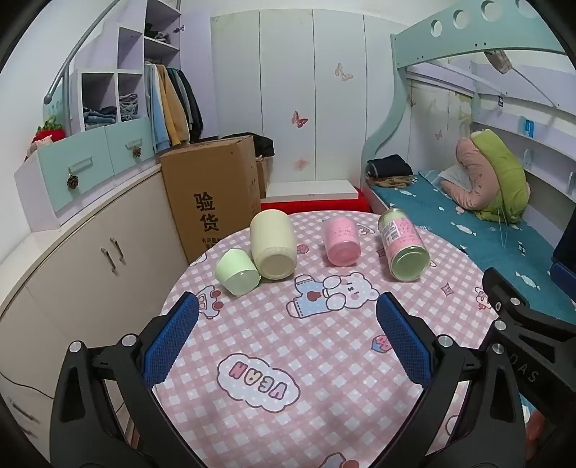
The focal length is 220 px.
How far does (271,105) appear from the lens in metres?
1.45

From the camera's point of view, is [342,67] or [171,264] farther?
[342,67]

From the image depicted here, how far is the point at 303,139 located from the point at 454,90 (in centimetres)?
150.1

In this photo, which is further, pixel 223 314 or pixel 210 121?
pixel 210 121

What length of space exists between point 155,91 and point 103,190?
634mm

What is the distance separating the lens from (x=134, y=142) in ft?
2.81

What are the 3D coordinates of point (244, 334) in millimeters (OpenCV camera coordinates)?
(-57, 133, 261)

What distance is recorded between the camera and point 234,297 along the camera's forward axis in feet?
1.05

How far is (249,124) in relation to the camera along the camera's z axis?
152.2cm

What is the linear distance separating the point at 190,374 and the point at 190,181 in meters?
0.98

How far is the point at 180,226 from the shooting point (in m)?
1.15

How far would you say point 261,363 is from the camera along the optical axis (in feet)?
0.73

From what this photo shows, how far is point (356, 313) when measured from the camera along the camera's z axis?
0.28m

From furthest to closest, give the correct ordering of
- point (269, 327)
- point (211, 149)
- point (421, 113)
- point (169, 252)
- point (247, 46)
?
point (421, 113)
point (247, 46)
point (169, 252)
point (211, 149)
point (269, 327)

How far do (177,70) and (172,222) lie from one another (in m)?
1.07

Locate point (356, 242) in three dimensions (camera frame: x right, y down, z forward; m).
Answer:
(0.109, 0.017, 0.342)

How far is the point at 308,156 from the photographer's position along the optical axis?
1.66 metres

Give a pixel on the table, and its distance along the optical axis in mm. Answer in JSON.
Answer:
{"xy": [288, 342], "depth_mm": 249}
